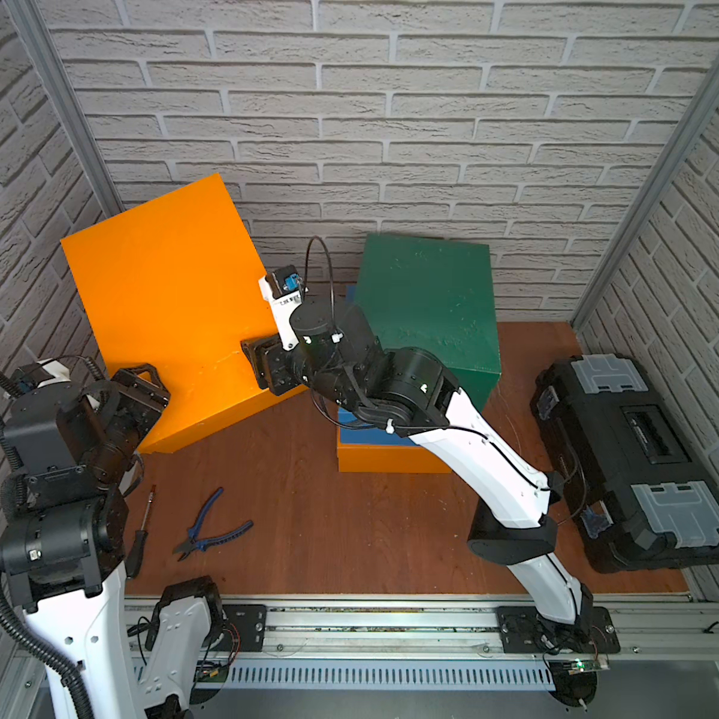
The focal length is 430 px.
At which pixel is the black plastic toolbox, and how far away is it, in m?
(633, 489), 0.739 m
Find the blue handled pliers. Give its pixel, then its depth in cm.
(190, 543), 83.7 cm
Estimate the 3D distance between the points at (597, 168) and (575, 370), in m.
0.439
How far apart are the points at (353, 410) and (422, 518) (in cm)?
54.7
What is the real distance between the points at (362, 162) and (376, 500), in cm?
71.4
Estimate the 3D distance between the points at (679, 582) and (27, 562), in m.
1.037
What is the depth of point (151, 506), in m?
0.889
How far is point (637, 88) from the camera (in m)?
0.813
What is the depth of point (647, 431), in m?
0.831
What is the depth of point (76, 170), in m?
0.875
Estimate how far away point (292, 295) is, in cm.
48.9
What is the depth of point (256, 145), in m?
0.900
